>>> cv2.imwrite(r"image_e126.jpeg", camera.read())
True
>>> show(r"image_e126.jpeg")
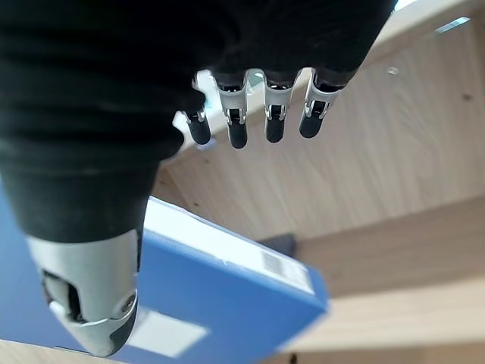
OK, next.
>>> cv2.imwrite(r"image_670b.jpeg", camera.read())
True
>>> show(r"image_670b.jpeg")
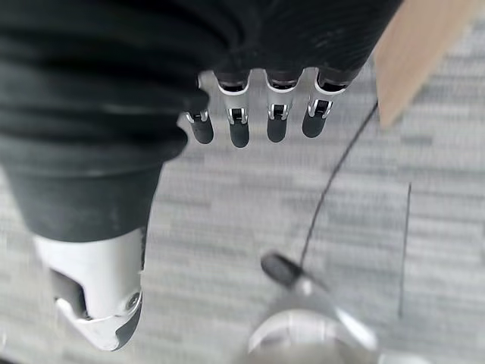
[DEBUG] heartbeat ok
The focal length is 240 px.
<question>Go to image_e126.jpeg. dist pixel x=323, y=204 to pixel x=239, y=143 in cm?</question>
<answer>43.7</answer>
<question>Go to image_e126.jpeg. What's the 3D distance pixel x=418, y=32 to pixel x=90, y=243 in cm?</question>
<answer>27.2</answer>
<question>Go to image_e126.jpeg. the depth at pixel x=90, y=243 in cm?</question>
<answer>7.3</answer>
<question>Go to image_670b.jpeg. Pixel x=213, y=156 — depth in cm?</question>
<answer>60.2</answer>
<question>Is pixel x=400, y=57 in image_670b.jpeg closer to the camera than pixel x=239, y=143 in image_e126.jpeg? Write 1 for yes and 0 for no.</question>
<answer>0</answer>
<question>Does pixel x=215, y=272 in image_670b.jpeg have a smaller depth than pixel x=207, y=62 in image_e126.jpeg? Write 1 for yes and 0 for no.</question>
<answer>0</answer>
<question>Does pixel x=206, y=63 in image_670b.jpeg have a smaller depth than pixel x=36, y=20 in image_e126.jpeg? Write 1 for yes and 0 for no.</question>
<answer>0</answer>
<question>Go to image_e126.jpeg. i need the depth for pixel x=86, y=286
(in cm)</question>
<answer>8.2</answer>
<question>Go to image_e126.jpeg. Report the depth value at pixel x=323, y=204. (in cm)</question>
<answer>56.7</answer>
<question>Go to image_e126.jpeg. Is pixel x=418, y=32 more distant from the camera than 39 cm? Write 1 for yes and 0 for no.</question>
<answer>0</answer>
